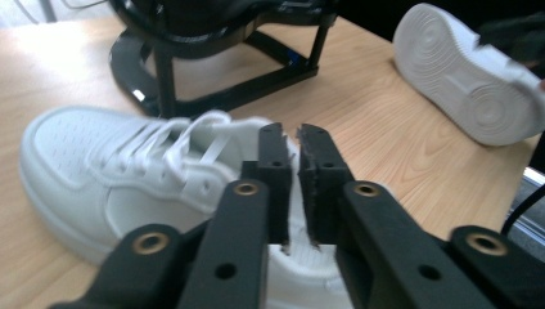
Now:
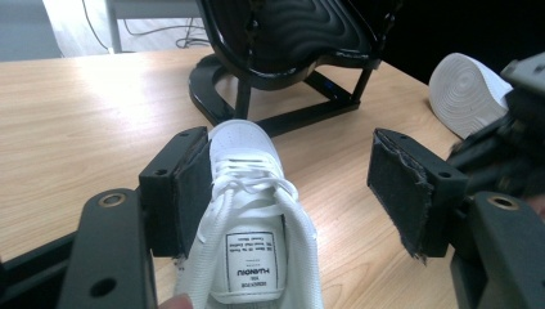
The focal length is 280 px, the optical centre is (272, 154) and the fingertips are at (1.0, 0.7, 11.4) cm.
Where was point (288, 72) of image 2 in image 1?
[218, 34]
